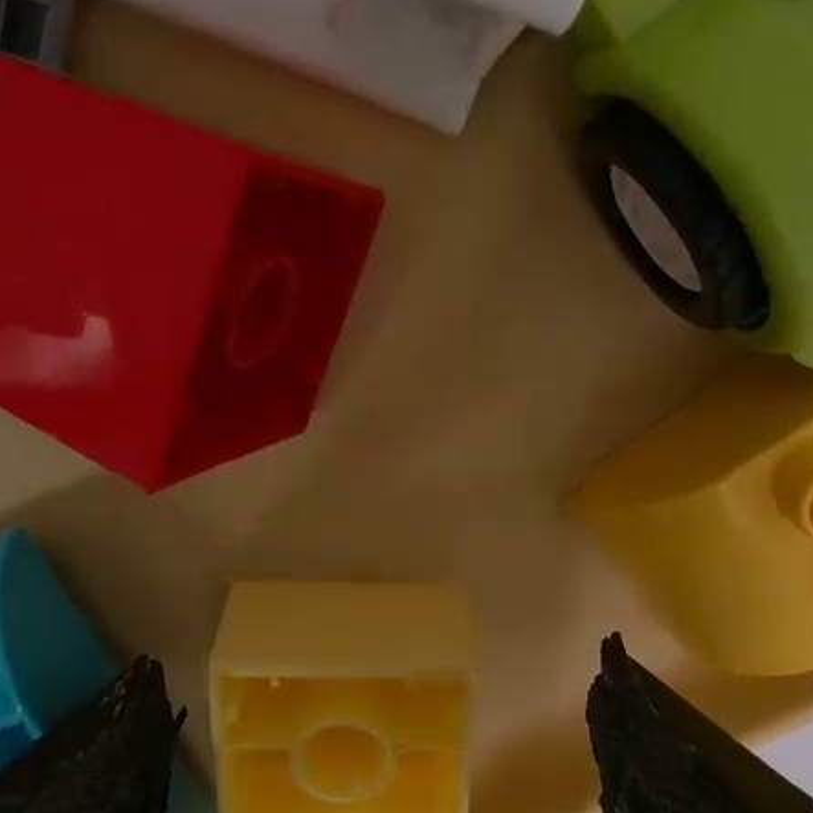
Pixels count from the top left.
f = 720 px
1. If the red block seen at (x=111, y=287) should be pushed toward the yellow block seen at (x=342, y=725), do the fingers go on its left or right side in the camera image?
left
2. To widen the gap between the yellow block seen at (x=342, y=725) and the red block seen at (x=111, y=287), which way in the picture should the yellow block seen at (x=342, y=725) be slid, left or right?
right
